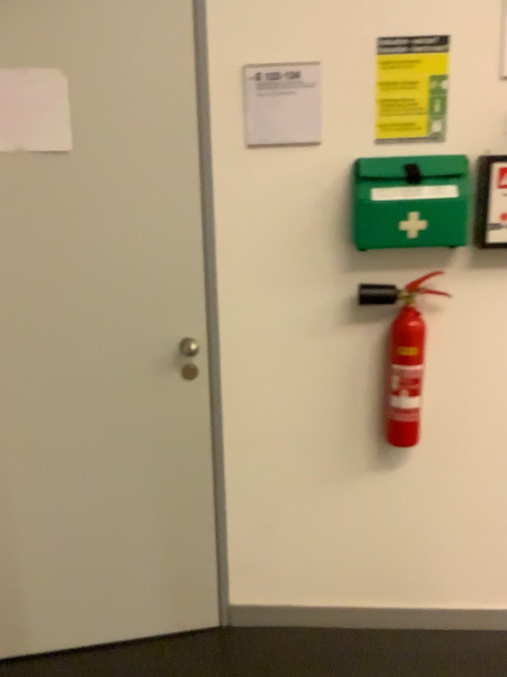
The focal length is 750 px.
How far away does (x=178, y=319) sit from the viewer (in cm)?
233

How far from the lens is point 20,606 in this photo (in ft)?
8.11

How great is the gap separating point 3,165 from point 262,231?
77cm

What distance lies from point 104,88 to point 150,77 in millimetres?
132

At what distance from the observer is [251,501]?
250 centimetres

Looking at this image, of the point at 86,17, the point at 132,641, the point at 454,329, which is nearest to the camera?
the point at 86,17

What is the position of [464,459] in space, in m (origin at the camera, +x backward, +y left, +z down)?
(-2.40, -0.67, 0.38)

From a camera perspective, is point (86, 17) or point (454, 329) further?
point (454, 329)

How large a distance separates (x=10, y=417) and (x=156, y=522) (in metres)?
0.59

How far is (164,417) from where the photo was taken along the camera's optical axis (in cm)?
240

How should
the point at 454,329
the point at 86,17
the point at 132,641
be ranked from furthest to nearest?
the point at 132,641, the point at 454,329, the point at 86,17

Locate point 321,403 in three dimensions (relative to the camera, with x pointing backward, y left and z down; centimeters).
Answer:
(-239, -22, 21)

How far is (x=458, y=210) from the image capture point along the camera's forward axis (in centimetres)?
215

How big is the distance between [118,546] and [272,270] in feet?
3.45

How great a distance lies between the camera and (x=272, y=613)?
8.43 ft

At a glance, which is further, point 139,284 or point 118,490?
point 118,490

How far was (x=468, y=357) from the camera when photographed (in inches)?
91.3

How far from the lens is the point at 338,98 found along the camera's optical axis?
2.18m

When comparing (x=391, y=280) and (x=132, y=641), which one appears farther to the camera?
(x=132, y=641)

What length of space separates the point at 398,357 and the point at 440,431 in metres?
0.33

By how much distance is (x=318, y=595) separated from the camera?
8.42 ft

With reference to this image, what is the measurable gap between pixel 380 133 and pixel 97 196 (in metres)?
0.84

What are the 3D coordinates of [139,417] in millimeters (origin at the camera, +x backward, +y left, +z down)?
(-2386, 362, 250)
